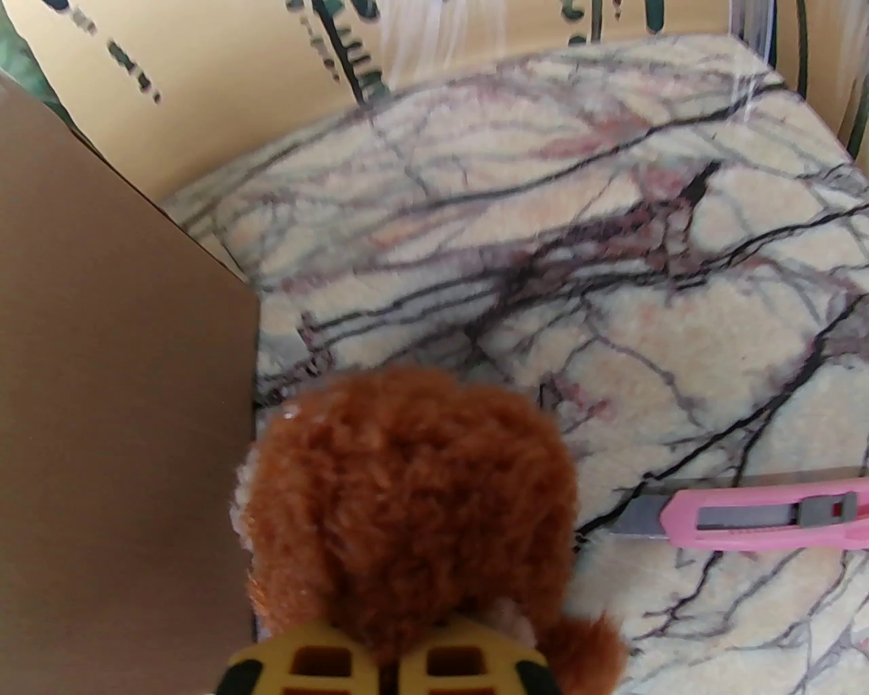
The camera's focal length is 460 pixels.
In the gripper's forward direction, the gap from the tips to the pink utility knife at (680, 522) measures 3.9 cm.
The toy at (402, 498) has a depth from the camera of 8.2 cm.
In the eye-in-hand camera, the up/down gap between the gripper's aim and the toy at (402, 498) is 2.3 cm up.
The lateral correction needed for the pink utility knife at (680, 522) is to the right.
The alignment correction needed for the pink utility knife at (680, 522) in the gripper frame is 11.4 cm right and 4.2 cm down.
